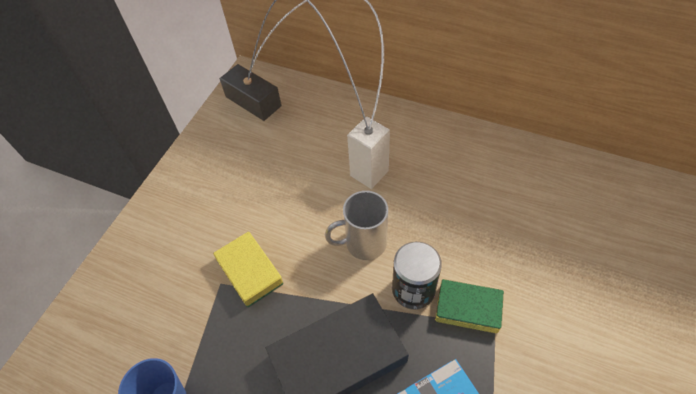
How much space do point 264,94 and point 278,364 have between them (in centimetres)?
55.5

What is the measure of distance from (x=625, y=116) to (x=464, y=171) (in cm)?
30.4

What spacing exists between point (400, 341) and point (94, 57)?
117.4cm

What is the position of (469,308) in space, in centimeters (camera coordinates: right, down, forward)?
(19.6, 18.0, 83.0)

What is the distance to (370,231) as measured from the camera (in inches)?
32.79

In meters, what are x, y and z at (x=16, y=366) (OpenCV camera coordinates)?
(-0.543, 0.278, 0.841)

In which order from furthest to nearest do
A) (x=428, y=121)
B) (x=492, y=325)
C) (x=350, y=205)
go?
1. (x=428, y=121)
2. (x=350, y=205)
3. (x=492, y=325)

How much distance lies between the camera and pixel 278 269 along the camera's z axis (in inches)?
36.03

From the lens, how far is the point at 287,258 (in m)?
0.93

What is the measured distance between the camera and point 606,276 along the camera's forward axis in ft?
2.89

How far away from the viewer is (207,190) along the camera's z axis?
101.7 centimetres

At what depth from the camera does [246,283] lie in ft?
2.85

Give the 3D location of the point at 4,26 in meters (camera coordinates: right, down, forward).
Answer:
(-0.879, -0.436, 1.313)

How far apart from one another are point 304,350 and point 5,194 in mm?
1811

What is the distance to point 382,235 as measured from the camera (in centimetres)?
86.3

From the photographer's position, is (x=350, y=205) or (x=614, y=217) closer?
(x=350, y=205)

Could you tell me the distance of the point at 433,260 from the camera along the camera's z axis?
790 millimetres

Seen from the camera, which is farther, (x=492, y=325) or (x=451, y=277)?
(x=451, y=277)

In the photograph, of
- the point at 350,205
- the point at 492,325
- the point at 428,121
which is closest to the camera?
the point at 492,325

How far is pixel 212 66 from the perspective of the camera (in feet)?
7.85

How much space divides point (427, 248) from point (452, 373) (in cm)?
21.4

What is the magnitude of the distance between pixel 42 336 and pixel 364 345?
0.55 m

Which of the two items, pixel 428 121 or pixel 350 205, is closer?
pixel 350 205
